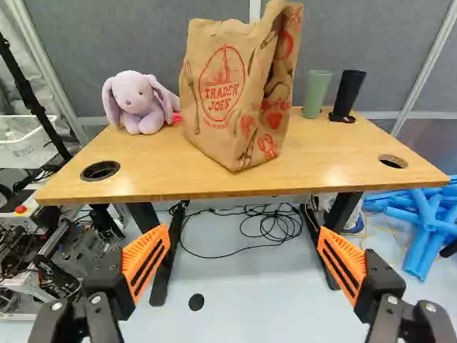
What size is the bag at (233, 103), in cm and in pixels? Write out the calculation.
True size ≈ 33.9 cm
Edges: (226, 168), (243, 23)
Size in the image = √((243 − 226)² + (168 − 23)²) = 146 px
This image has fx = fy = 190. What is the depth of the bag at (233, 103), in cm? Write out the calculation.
Distance from the camera = focal length × true size ÷ size in the image = 190 × 33.9 ÷ 146 = 44.1 cm
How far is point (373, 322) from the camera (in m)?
0.093
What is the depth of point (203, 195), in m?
0.450
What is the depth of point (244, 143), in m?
0.456
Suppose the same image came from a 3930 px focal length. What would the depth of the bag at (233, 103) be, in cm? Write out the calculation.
Distance from the camera = focal length × true size ÷ size in the image = 3930 × 33.9 ÷ 146 = 912.5 cm
